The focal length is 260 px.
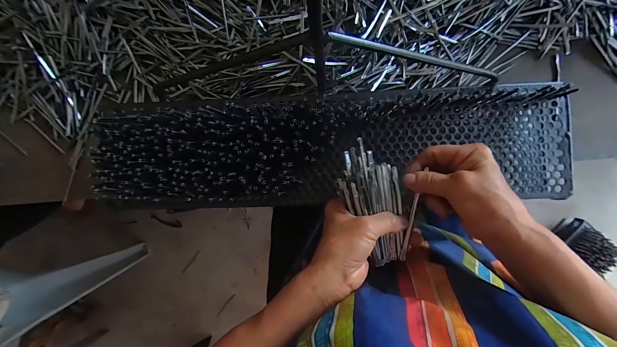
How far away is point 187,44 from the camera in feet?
1.34

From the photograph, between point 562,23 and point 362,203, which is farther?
point 562,23

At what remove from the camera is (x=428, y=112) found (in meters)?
0.34

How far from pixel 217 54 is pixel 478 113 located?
376 mm

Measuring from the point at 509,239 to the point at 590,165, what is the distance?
112.9 centimetres

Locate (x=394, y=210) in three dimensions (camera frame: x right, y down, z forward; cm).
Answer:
(9.6, 4.2, 29.4)

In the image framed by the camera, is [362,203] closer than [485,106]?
Yes

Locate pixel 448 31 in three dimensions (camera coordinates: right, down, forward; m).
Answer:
(0.213, -0.216, 0.402)

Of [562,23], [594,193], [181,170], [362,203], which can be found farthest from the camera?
[594,193]

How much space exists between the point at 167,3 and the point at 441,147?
1.476 ft

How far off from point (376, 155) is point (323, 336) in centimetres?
21.8

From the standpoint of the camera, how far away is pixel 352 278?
26.2 cm

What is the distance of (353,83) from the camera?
15.21 inches

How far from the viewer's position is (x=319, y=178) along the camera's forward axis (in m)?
0.34

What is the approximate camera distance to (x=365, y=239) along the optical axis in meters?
0.26

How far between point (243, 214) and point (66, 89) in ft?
2.11

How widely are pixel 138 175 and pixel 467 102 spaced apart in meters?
0.42

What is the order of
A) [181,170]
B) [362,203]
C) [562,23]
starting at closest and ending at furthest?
1. [362,203]
2. [181,170]
3. [562,23]

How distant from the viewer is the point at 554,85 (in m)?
0.33

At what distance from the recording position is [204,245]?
1.01m

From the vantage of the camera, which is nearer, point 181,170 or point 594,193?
point 181,170

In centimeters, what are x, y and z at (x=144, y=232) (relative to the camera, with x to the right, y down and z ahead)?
(-61.9, 22.4, 99.2)

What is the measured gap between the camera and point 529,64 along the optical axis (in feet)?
1.34
